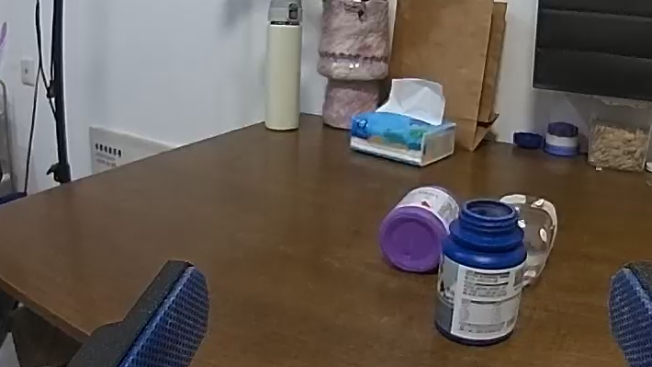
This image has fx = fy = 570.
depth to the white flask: 975 millimetres
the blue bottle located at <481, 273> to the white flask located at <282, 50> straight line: 692 millimetres
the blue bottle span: 107 millimetres
